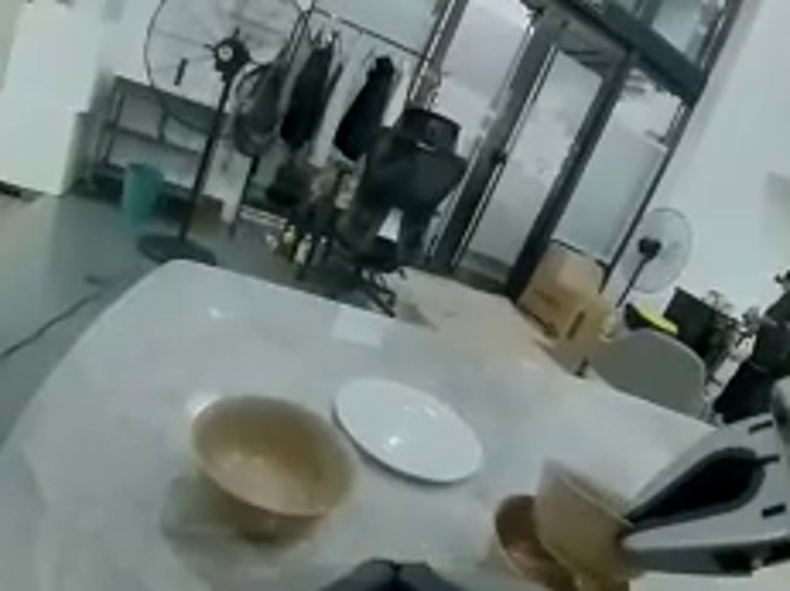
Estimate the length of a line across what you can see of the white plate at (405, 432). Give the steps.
Real size: about 15.7 cm
Opposite edges: (337, 397), (481, 469)
Apparent size = sqrt((481 - 337)^2 + (469 - 397)^2) = 161 px
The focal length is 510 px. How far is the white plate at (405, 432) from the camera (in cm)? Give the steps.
Depth = focal length * real size / apparent size = 510 * 15.7 / 161 = 49.7 cm
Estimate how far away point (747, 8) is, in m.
3.820
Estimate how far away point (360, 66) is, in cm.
316.1
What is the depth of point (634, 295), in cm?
467.4
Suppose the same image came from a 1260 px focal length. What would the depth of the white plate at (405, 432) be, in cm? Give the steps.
Depth = focal length * real size / apparent size = 1260 * 15.7 / 161 = 122.9 cm
